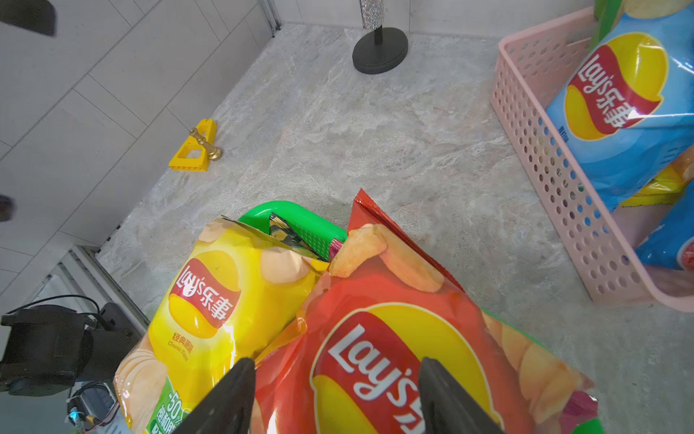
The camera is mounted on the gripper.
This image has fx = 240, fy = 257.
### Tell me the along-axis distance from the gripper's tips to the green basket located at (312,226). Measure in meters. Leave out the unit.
0.193

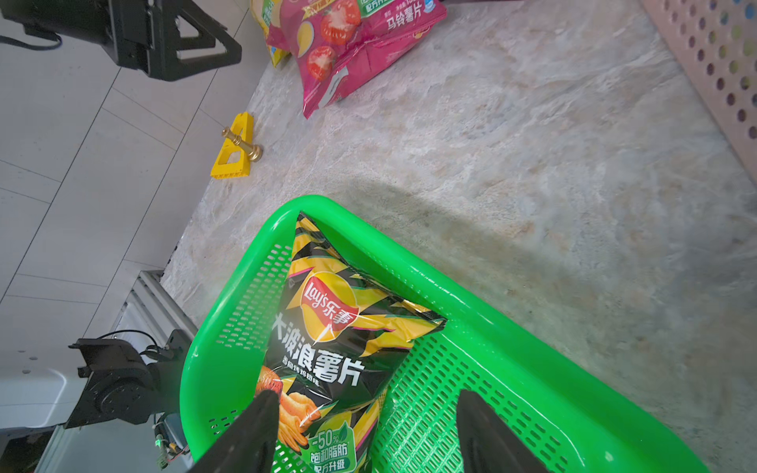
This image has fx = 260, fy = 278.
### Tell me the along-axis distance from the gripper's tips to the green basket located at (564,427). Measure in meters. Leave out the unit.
0.067

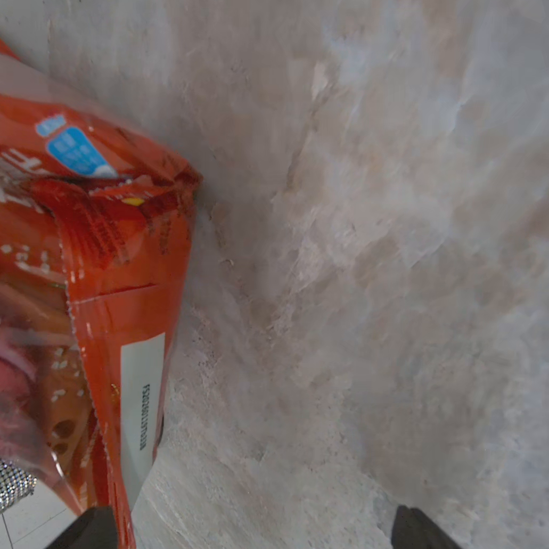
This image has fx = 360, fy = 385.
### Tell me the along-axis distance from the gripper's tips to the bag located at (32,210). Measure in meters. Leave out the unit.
0.025

